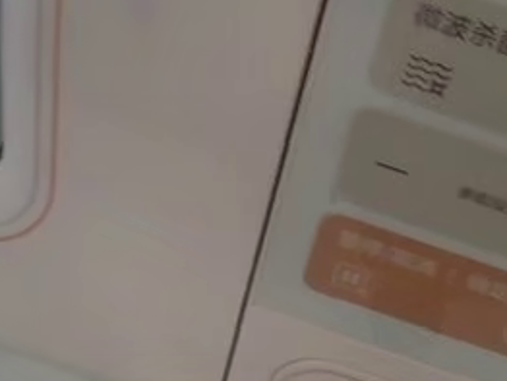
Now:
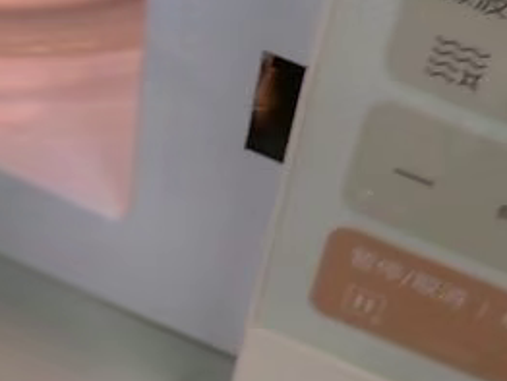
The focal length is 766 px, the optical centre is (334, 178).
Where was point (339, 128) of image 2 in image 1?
[330, 131]
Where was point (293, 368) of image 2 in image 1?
[287, 340]
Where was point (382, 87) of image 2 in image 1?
[366, 97]
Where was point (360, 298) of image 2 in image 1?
[347, 274]
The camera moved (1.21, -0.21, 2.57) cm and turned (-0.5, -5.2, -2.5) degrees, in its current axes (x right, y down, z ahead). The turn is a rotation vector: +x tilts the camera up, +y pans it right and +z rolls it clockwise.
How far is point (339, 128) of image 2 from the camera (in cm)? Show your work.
Same point in image 1: (330, 131)
Lens distortion: small
Without the rotation = (330, 131) rotated by (0.5, 5.2, 2.5) degrees = (402, 125)
Disparity in x = 402 - 339 = 63 px
Pixels from centre = 402 - 334 = 68 px
Depth = (focal length * move right - pixels from centre * move ahead) / disparity = (766 * 1.21 - 68 * 2.57) / 63 = (926.86 - 174.76) / 63 = 752.1 / 63 = 11.9 cm
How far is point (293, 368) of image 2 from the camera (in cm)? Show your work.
Same point in image 1: (287, 340)
Lens distortion: small
Without the rotation = (287, 340) rotated by (0.5, 5.2, 2.5) degrees = (350, 332)
Disparity in x = 350 - 293 = 57 px
Pixels from centre = 350 - 334 = 16 px
Depth = (focal length * move right - pixels from centre * move ahead) / disparity = (766 * 1.21 - 16 * 2.57) / 57 = (926.86 - 41.12) / 57 = 885.74 / 57 = 15.5 cm
